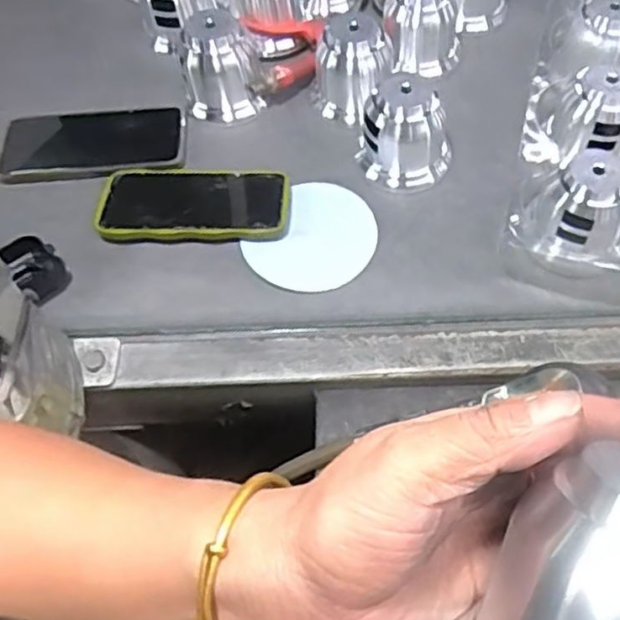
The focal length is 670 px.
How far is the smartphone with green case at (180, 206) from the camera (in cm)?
60.4
